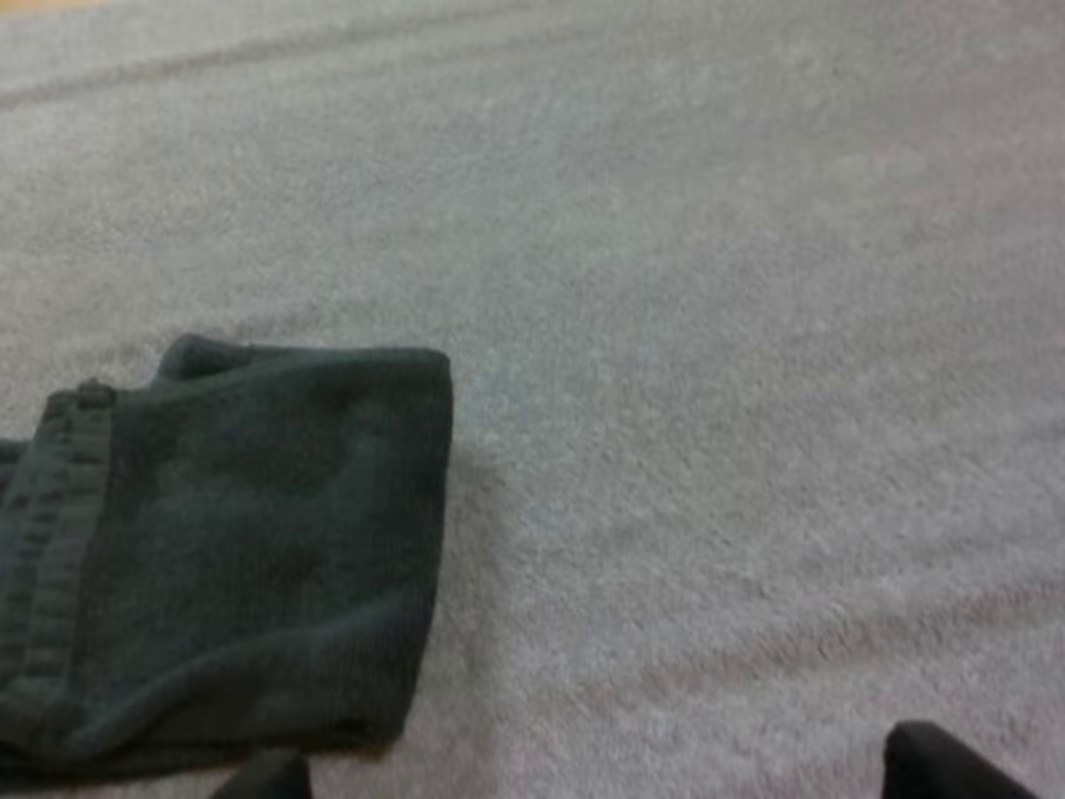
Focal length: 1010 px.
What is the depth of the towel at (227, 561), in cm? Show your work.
True size ≈ 15.2 cm
Opposite edges: (227, 343), (227, 756)
Size in pixels = 756 - 343 = 413 px
Distance = focal length · true size / size in pixels = 1010 · 15.2 / 413 = 37.2 cm
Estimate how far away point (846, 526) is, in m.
0.38
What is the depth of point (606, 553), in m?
0.38
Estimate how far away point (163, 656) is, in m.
0.32
